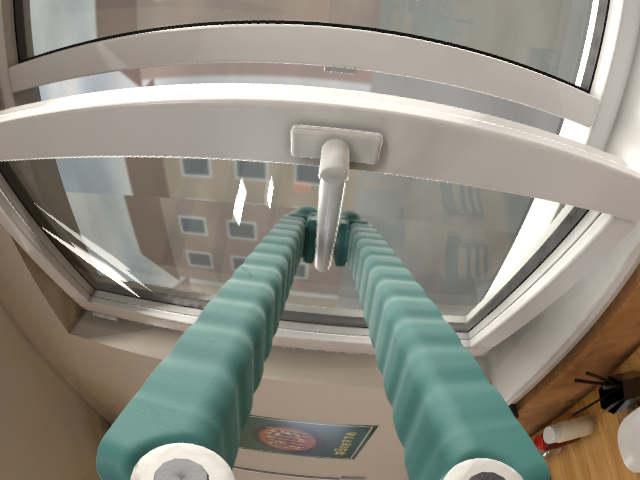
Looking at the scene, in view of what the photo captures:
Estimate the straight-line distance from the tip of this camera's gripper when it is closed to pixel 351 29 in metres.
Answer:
0.243

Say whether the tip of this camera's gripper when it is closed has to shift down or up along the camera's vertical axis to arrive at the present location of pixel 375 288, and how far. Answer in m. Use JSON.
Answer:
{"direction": "down", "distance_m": 0.029}

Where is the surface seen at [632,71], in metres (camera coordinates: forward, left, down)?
(0.276, -0.470, -0.253)

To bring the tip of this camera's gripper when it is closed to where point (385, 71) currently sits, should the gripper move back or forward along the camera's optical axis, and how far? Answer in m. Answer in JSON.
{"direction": "forward", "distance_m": 0.048}

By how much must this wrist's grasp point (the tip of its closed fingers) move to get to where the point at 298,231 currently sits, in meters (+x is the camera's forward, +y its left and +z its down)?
(-0.065, 0.022, -0.001)

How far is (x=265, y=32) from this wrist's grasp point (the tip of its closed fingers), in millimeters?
252

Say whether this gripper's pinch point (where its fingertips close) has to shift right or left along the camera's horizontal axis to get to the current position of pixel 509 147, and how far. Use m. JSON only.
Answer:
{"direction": "right", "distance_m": 0.151}

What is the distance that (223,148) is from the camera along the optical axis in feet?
0.854

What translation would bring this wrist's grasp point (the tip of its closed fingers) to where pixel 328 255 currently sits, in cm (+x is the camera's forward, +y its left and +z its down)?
(-1.3, -0.2, 1.9)

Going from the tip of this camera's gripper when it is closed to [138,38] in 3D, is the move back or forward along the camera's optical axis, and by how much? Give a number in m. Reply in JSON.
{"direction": "forward", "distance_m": 0.022}

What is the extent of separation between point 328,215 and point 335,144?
0.053 metres

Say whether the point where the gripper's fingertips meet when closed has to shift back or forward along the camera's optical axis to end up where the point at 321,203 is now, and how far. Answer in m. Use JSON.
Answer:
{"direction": "back", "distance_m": 0.066}

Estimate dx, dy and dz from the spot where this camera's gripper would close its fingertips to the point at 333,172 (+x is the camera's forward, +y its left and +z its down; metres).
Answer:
(-0.087, -0.003, -0.040)

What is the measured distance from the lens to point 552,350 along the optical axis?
0.464 meters

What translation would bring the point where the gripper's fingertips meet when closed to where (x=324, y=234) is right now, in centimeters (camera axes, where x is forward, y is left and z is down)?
(-4.1, 0.2, 0.1)

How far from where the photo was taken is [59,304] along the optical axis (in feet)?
2.010

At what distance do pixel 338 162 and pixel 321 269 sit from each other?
0.125 metres

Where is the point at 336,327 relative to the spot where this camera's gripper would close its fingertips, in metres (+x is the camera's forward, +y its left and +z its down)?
(0.336, -0.027, 0.182)

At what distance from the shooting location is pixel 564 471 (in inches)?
25.13
